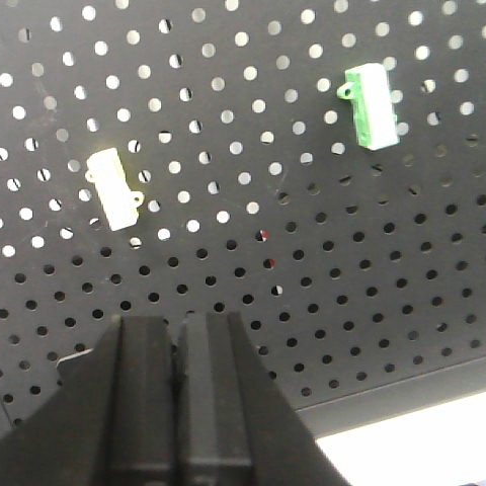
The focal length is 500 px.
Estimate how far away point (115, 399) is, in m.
0.083
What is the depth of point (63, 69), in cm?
23.4
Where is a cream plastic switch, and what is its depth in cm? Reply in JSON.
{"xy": [119, 201], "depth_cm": 23.2}
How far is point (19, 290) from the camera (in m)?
0.261
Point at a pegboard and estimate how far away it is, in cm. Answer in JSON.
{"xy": [358, 258], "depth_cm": 26.0}
